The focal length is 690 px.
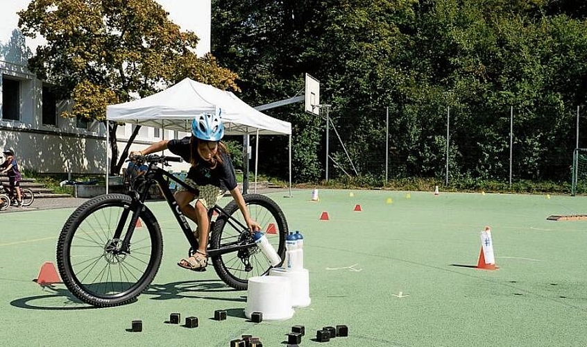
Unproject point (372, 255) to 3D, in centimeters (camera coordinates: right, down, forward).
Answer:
(89, 93, 773)

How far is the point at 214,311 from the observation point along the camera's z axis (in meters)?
4.73

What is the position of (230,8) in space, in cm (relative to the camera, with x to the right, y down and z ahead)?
(-350, -920, 3831)

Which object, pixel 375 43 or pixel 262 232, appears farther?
pixel 375 43

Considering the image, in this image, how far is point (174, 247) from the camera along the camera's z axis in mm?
8320

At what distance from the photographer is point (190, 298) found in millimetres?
5203

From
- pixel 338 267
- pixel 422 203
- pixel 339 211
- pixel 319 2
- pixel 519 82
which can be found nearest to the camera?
pixel 338 267

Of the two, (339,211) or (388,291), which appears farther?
(339,211)

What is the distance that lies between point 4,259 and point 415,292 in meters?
4.31

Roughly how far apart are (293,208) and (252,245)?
1036 cm

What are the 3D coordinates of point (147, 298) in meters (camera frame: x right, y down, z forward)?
(-1.11, 0.95, 5.20)

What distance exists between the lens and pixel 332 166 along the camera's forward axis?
3039 centimetres

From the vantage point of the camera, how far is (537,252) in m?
8.20

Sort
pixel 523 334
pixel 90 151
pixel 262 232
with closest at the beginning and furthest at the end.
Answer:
pixel 523 334 < pixel 262 232 < pixel 90 151

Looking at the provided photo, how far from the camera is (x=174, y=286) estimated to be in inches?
224

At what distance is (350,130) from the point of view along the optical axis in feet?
99.3

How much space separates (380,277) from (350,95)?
90.7 feet

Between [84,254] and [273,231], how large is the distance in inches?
80.3

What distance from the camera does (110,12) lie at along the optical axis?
2077cm

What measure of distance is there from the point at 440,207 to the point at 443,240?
759 centimetres

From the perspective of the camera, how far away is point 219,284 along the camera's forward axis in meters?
5.77

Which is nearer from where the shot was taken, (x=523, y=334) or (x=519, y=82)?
(x=523, y=334)

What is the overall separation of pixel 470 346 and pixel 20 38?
781 inches
